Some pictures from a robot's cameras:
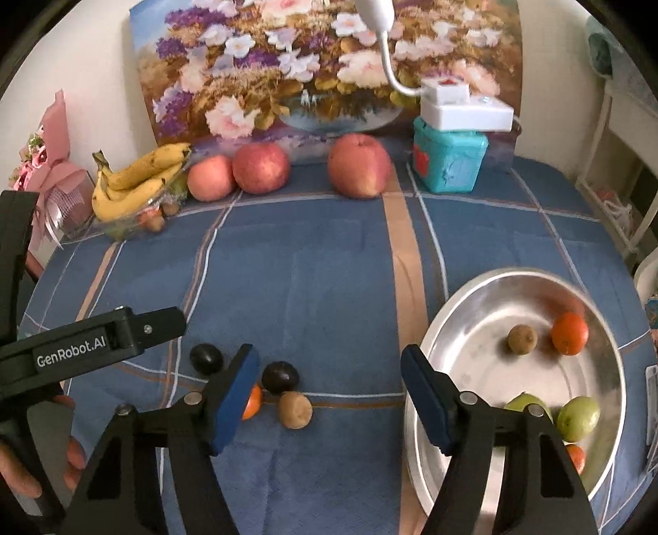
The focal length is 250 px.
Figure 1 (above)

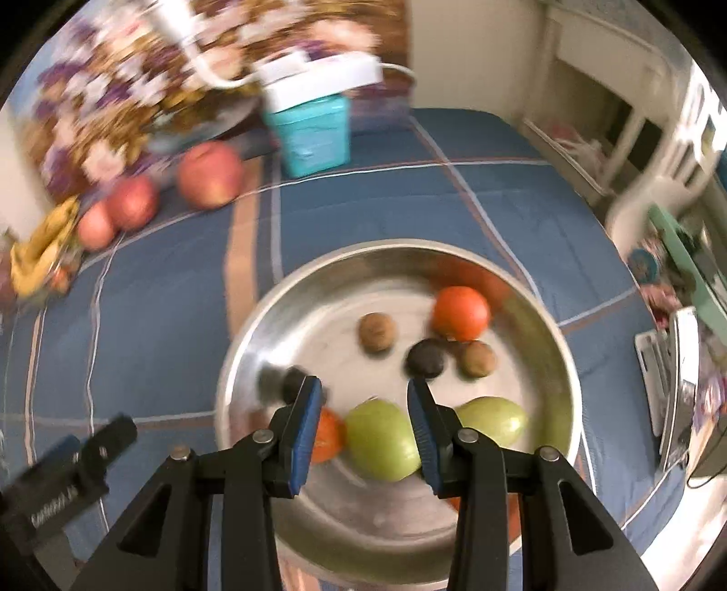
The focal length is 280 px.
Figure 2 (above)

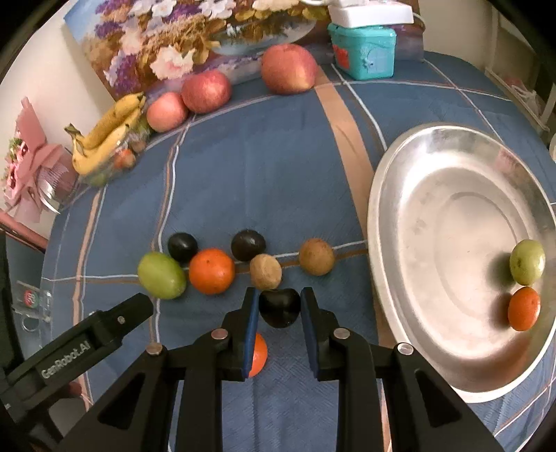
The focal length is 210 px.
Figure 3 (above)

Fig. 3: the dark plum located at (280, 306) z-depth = 114 millimeters
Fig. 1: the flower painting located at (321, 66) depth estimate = 232 millimeters
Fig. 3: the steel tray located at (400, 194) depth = 141 millimeters
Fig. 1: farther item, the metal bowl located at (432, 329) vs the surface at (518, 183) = the surface at (518, 183)
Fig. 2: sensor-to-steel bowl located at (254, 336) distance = 167 millimeters
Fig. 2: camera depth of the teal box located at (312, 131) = 227 millimeters
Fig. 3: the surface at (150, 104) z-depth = 249 millimeters
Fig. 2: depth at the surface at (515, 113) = 360 millimeters
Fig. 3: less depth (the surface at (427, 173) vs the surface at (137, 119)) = the surface at (427, 173)
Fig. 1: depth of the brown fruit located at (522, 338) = 147 millimeters
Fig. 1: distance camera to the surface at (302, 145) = 318 millimeters
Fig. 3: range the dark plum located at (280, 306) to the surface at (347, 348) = 53 millimeters
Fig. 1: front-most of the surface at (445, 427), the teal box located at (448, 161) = the surface at (445, 427)
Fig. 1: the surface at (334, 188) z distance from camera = 282 millimeters
